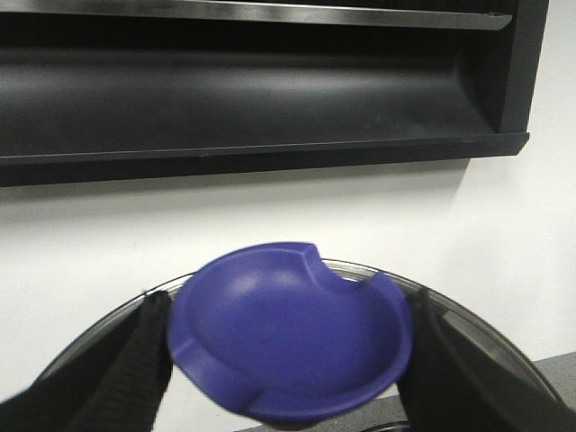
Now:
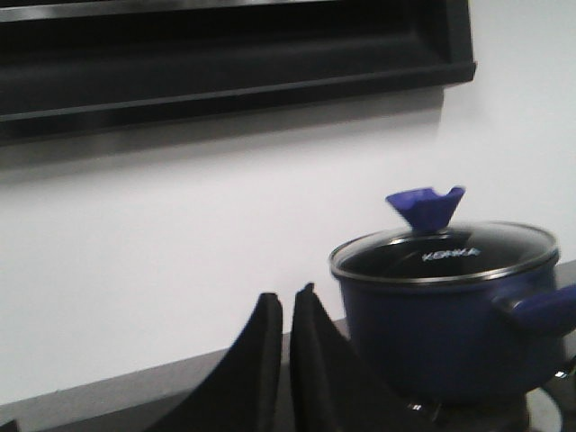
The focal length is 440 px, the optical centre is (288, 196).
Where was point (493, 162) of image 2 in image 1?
[510, 239]
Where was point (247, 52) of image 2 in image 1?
[228, 81]
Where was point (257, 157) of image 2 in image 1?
[225, 214]
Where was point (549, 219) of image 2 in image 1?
[554, 305]
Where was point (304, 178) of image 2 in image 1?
hidden
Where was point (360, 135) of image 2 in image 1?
[361, 196]
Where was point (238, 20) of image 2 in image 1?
[220, 31]
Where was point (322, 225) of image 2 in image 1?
hidden
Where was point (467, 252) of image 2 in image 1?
out of view
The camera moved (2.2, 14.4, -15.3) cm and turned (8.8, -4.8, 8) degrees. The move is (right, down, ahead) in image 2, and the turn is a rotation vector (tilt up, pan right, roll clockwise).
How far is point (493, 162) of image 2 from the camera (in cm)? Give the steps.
Match in image 1: (510, 239)
Lens distortion: small
With the camera's turn undone = (510, 239) rotated by (-8.8, 4.8, -8) degrees = (573, 276)
Disparity in y = 276 - 162 = 114 px
Pixels from centre = 276 - 196 = 80 px
Depth = (focal length · move down - pixels from centre · move ahead) / disparity = (440 · 14.4 - 80 · (-15.3)) / 114 = (6336 - (-1224)) / 114 = 7560 / 114 = 66.3 cm
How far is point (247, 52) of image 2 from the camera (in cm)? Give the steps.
Match in image 1: (228, 81)
Lens distortion: small
With the camera's turn undone = (228, 81) rotated by (-8.8, 4.8, -8) degrees = (256, 158)
Disparity in y = 158 - 52 = 106 px
Pixels from centre = 158 - 196 = -38 px
Depth = (focal length · move down - pixels from centre · move ahead) / disparity = (440 · 14.4 - (-38) · (-15.3)) / 106 = (6336 - 581.4) / 106 = 5754.6 / 106 = 54.3 cm
